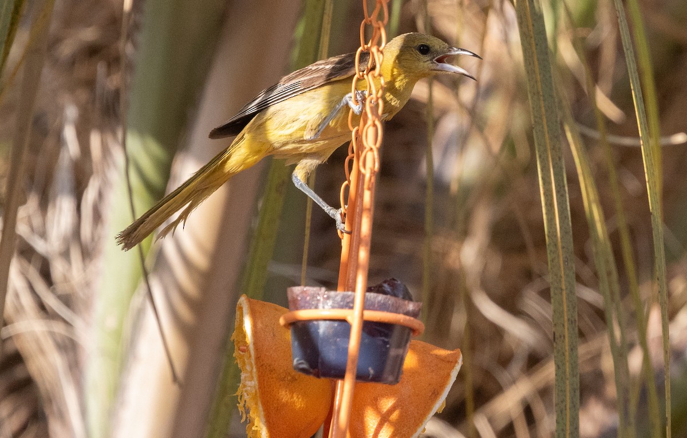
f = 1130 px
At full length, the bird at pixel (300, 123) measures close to 197 mm.
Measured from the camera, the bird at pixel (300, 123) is 586 mm away.
